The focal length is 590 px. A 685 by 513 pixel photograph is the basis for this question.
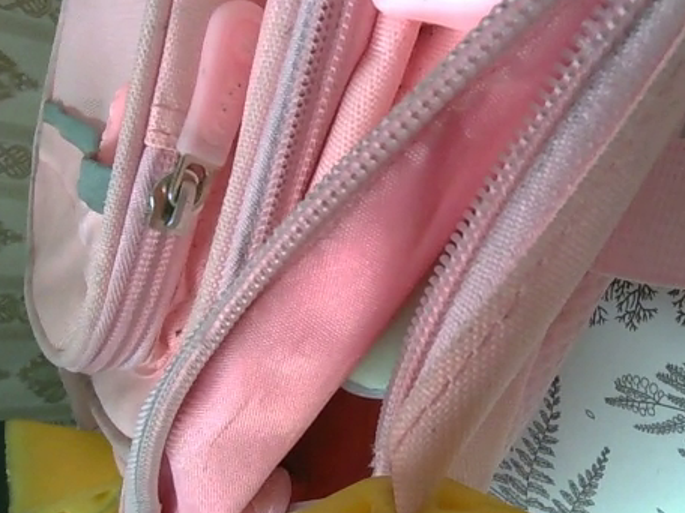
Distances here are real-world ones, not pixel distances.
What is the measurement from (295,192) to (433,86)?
0.122 feet

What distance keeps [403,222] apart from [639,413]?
10.0 cm

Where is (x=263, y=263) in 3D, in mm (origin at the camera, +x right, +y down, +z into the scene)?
(-12, 1, 92)

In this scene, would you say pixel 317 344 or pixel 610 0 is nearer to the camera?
pixel 610 0

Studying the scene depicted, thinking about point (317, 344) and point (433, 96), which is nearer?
point (433, 96)

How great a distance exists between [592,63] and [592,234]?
0.022m

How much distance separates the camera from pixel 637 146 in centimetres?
7.3

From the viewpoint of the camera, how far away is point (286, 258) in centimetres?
9.1

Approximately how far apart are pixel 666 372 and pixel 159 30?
0.452 ft

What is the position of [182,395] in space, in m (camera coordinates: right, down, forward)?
(-0.028, 0.025, 0.107)

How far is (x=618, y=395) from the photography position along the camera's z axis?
150 millimetres

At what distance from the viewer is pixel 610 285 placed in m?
0.153

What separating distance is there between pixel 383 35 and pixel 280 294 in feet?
0.147

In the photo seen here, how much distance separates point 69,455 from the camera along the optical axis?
0.181 metres

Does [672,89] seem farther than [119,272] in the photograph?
No

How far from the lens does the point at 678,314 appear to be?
0.138 metres

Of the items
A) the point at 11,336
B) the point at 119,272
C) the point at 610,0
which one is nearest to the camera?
the point at 610,0

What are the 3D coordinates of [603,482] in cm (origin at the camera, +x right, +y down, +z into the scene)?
(7.1, 6.2, 15.1)

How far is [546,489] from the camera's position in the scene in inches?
6.51

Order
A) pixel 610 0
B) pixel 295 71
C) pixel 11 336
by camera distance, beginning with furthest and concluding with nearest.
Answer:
pixel 11 336
pixel 295 71
pixel 610 0

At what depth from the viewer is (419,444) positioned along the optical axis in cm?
7.7

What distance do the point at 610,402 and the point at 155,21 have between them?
0.461 ft

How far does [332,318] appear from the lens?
0.316ft
